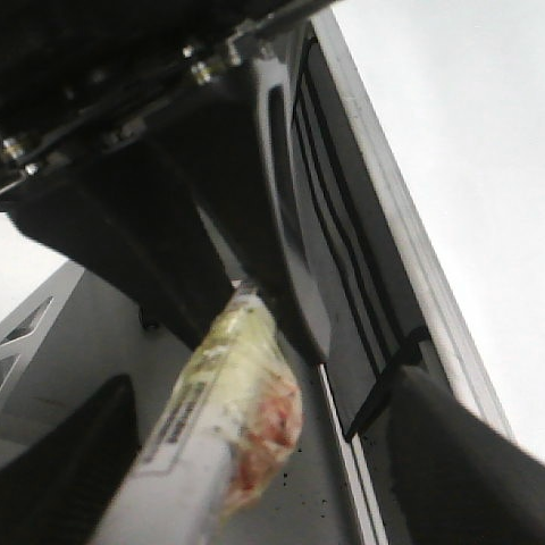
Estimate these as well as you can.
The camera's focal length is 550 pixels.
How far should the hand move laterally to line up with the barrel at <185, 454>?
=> Around 13 millimetres to the left.
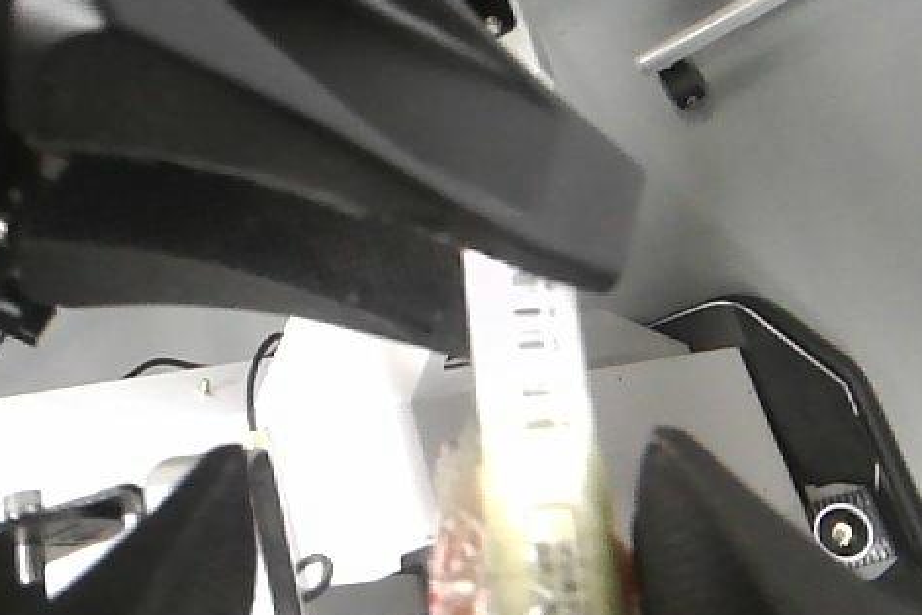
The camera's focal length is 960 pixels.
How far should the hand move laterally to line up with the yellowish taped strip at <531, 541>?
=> Around 8 millimetres to the right.
